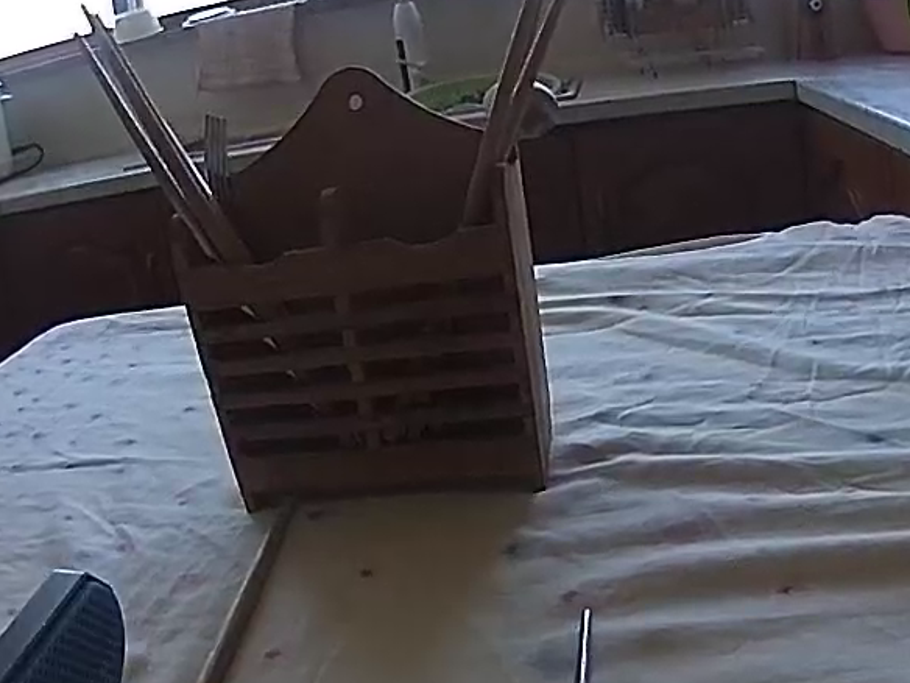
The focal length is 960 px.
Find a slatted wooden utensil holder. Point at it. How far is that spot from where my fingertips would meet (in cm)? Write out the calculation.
Where the fingertips would meet: at (524, 567), depth: about 12.9 cm
Slatted wooden utensil holder: at (379, 353), depth: about 39.3 cm
Forward = object depth - fingertip depth = 39.3 - 12.9 = 26.4 cm
Right of the fingertips: about -5.7 cm
Down from the fingertips: about -1.5 cm
Total distance = sqrt(forward^2 + right^2 + down^2) = sqrt(26.4^2 + (-5.7)^2 + (-1.5)^2) = 27.0 cm
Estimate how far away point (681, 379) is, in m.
0.49
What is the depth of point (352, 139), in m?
0.43
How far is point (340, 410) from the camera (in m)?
0.41
